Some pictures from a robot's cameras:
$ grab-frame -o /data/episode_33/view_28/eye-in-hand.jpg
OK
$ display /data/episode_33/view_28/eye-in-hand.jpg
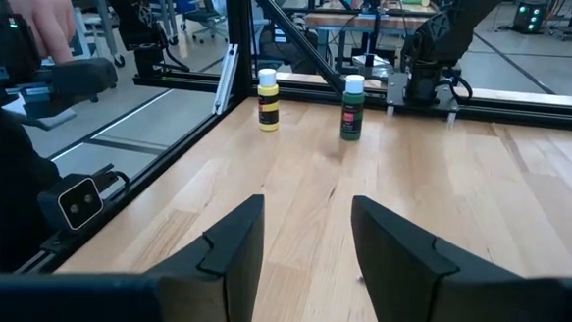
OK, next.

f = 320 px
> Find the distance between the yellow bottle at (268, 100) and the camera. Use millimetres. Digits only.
514
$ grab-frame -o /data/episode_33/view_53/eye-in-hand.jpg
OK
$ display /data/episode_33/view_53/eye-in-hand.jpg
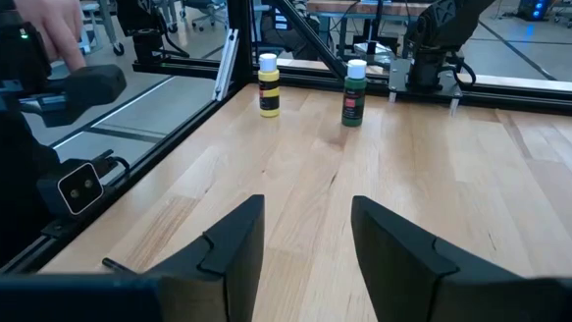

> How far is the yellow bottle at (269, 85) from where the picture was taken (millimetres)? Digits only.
507
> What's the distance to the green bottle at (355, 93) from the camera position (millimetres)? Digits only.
479
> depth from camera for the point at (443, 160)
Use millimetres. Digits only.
428
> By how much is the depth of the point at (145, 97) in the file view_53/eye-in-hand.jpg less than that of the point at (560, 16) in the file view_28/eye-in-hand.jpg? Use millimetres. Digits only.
2380
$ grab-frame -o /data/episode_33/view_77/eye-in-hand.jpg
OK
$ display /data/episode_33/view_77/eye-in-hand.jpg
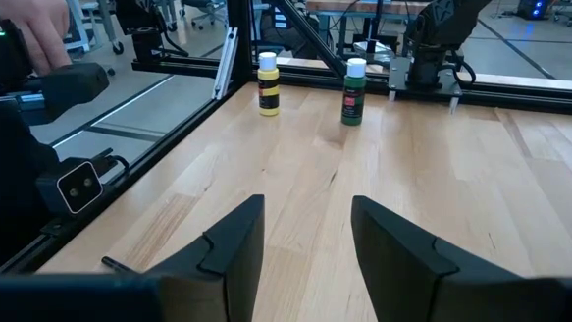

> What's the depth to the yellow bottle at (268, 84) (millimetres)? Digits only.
506
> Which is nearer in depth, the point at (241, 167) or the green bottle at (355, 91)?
point at (241, 167)
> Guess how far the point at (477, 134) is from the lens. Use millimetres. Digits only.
486
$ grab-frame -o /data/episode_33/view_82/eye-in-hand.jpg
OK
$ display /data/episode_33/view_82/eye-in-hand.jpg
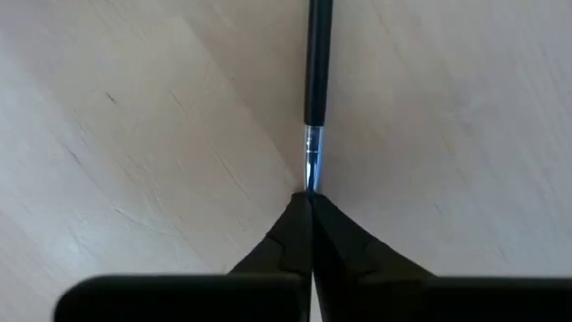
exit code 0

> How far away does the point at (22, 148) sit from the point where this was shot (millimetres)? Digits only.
97
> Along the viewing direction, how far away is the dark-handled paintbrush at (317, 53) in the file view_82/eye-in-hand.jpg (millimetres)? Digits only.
88
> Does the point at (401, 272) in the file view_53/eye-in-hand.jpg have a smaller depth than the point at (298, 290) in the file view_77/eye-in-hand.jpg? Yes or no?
yes
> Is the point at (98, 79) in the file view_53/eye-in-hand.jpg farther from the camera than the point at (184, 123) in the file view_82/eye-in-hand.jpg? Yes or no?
yes
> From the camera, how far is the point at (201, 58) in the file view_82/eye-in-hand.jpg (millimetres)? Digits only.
89
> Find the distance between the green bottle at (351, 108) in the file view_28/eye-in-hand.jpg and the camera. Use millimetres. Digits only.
487
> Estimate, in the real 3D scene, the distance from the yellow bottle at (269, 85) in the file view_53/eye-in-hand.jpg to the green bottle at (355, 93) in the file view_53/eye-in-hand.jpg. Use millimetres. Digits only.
134
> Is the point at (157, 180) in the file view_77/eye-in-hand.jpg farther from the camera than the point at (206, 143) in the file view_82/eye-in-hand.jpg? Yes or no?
yes
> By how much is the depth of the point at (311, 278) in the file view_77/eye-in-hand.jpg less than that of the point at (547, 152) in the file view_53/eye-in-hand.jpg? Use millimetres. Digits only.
169
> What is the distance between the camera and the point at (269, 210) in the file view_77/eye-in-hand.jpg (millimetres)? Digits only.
345
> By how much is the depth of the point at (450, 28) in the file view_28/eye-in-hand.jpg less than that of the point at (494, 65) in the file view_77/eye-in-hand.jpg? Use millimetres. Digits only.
2838
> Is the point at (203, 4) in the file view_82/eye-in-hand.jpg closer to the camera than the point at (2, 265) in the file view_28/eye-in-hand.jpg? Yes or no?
yes
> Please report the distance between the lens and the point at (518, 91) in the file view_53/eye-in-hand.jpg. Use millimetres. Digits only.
588
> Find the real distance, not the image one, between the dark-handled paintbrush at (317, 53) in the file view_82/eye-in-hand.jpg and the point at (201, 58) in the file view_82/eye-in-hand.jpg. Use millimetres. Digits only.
33
